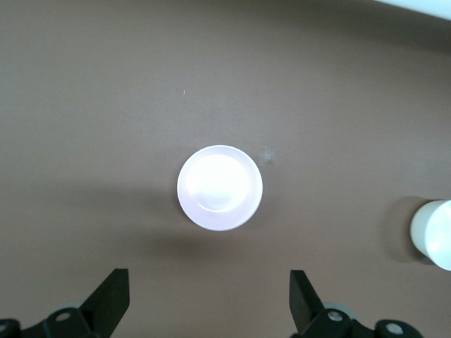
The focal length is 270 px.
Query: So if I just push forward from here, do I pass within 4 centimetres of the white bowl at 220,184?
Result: yes
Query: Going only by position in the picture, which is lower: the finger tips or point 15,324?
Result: In the picture, point 15,324 appears lower than the finger tips.
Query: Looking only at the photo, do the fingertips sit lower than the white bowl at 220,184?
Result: Yes.
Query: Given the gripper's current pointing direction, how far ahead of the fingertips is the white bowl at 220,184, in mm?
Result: About 262 millimetres, forward only.
